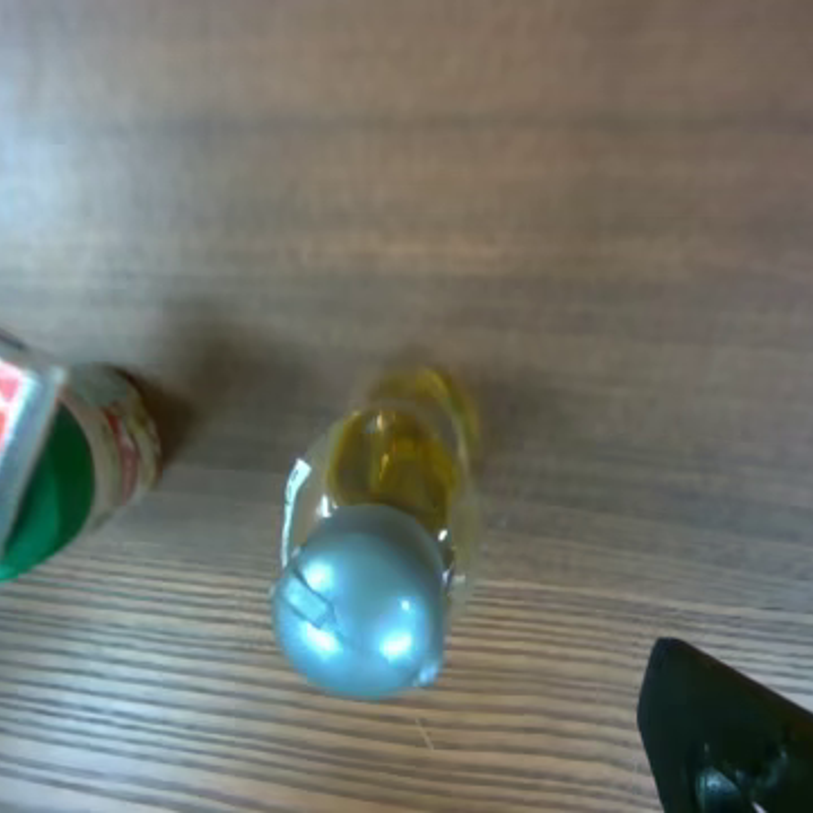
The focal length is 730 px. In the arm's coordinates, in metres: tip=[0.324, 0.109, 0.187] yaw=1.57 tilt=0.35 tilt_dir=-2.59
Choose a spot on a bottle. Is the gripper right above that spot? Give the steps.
Bottle: at (380, 527)
Where the gripper would land: (336, 581)
Error right in the picture: about 0.007 m
Error up in the picture: about 0.007 m
Picture right, in the arm's axes = (cos(yaw), sin(yaw)) = (cos(1.57), sin(1.57)) = (0.001, 1.000)
Picture up, in the arm's axes = (-sin(yaw), cos(yaw)) = (-1.000, 0.001)
Move = error right * picture right + error up * picture up = 0.007 * (0.001, 1.000) + 0.007 * (-1.000, 0.001) = (-0.007, 0.007) m
New position = tip + move = (0.324, 0.109) + (-0.007, 0.007) = (0.317, 0.116) m
Distance to move = sqrt((-0.007)^2 + 0.007^2) = 0.010 m
Lined up (within 0.02 m)? 0.010 < 0.02, so yes
